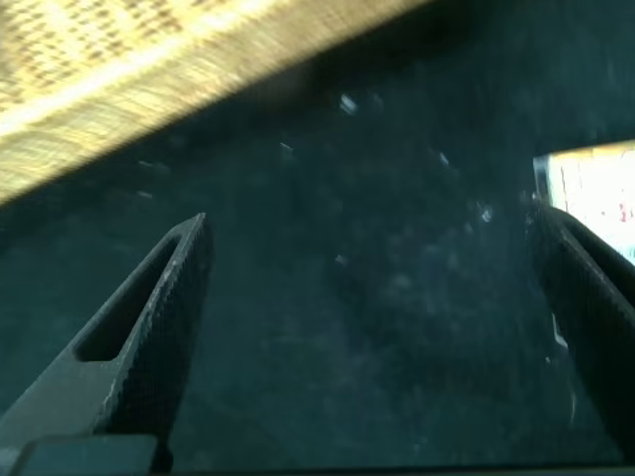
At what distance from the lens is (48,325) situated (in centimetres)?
23.9

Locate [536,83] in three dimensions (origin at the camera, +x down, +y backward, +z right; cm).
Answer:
(-7.8, -20.9, 11.0)

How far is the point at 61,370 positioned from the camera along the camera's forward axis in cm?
7.5

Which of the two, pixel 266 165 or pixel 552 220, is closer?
pixel 552 220

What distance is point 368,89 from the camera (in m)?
0.216

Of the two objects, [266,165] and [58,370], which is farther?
[266,165]

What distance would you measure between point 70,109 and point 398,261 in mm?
159

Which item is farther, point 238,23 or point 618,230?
point 618,230

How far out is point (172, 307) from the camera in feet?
0.310

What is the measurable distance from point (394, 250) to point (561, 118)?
107mm

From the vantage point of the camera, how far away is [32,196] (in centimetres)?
23.3

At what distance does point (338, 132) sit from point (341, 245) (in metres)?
0.058

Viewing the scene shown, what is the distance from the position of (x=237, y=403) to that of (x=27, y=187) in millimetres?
161

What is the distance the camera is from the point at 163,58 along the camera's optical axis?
156 millimetres

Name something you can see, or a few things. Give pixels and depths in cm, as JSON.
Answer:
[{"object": "flat rectangular card box", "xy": [629, 210], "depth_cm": 19.5}]

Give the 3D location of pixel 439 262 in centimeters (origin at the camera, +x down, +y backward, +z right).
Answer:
(1.3, -22.0, 6.4)

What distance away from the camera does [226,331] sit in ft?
0.759

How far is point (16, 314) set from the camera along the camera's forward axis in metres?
0.239
